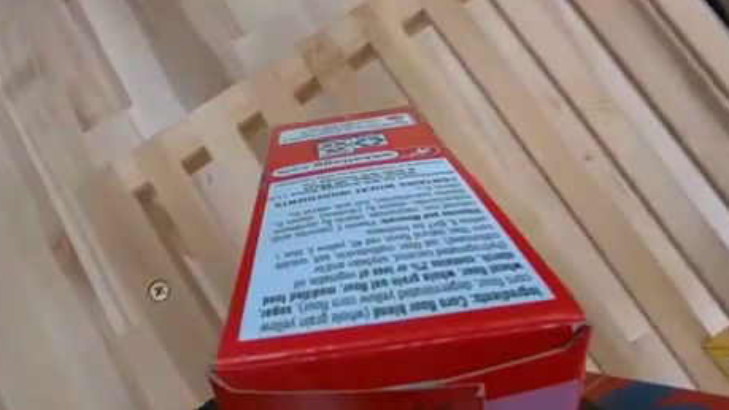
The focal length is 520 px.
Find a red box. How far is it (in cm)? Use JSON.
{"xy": [397, 377], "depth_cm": 6.0}
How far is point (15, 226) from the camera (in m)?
0.38
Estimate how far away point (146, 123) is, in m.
0.39
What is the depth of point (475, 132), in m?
0.21
